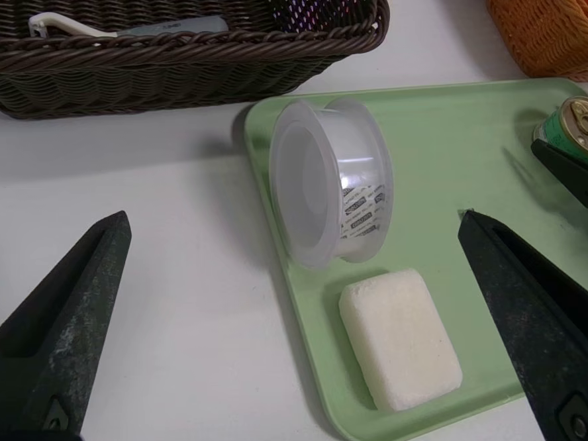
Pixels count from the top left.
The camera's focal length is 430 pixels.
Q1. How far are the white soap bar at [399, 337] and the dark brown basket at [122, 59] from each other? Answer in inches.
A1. Looks like 9.3 inches.

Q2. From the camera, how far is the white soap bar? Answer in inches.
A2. Estimated at 10.9 inches.

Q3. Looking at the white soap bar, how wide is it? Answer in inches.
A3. My estimate is 2.5 inches.

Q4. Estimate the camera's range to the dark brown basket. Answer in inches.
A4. 9.1 inches from the camera.

